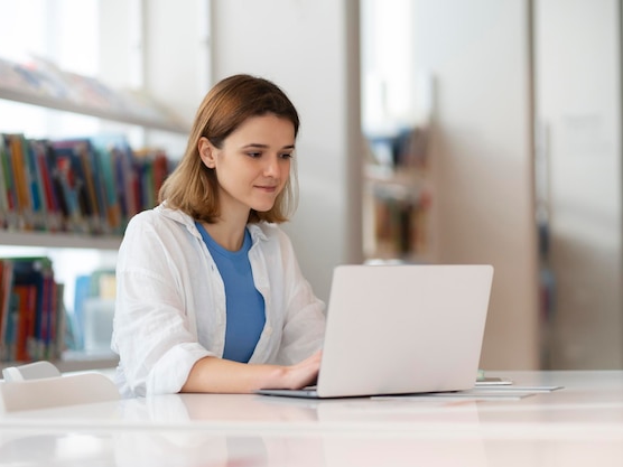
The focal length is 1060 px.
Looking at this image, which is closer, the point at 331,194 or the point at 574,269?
the point at 331,194

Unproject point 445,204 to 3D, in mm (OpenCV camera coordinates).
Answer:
(722, -157, 5703)

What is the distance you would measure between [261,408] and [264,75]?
2.54m

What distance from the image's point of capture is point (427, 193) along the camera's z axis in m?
5.64

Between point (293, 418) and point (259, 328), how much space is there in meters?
0.97

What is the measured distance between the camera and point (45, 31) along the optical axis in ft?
12.7

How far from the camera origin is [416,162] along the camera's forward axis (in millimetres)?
5509

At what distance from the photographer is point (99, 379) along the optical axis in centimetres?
177

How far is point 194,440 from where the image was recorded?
1126 mm

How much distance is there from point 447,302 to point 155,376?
569 mm

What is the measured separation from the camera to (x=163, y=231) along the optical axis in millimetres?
2146

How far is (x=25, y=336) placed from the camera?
10.1 feet

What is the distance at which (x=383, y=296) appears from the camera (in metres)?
1.52

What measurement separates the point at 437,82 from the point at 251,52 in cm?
199

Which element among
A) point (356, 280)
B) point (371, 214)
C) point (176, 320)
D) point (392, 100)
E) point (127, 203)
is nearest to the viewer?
point (356, 280)

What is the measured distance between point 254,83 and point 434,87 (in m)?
3.46

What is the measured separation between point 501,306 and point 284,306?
11.3ft

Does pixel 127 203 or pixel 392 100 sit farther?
pixel 392 100

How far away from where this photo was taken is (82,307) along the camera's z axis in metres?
3.66

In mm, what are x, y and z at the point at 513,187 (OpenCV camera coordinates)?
(1054, -239, 5514)

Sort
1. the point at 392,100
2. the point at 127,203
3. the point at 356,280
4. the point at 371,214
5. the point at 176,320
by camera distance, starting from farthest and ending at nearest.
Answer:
the point at 392,100, the point at 371,214, the point at 127,203, the point at 176,320, the point at 356,280

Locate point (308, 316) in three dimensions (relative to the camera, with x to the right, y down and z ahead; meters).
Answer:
(-0.01, 0.19, 2.37)

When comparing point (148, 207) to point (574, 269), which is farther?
point (574, 269)
